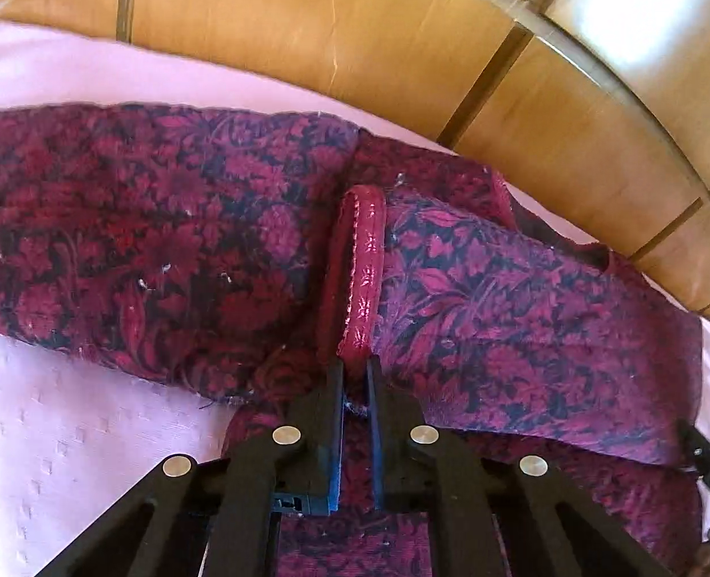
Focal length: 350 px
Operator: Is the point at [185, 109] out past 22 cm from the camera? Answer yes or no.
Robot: no
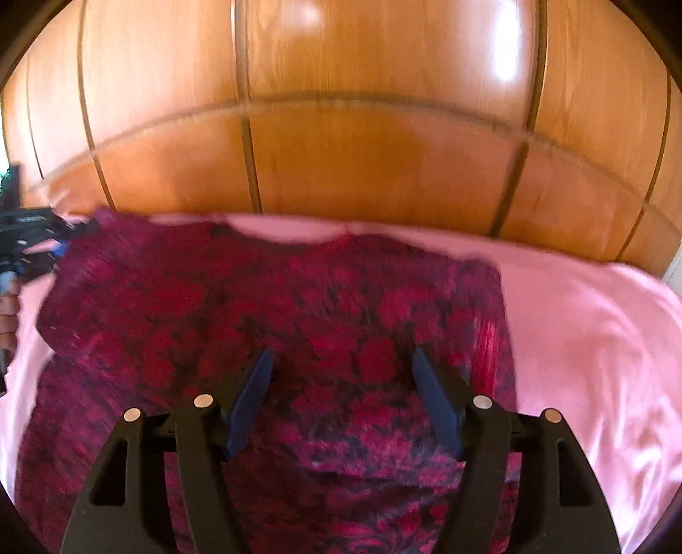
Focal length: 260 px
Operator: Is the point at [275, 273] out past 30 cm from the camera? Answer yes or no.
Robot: no
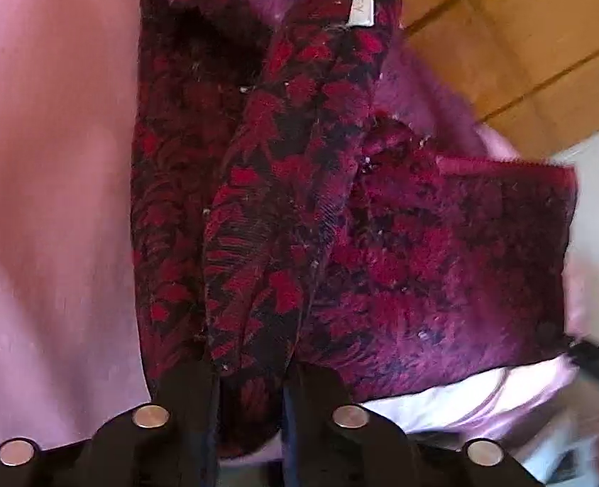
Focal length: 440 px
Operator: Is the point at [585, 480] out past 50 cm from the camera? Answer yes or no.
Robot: no
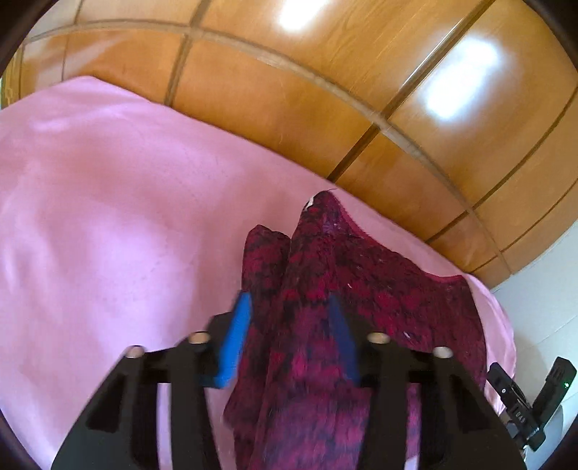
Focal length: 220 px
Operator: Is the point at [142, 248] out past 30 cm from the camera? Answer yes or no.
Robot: no
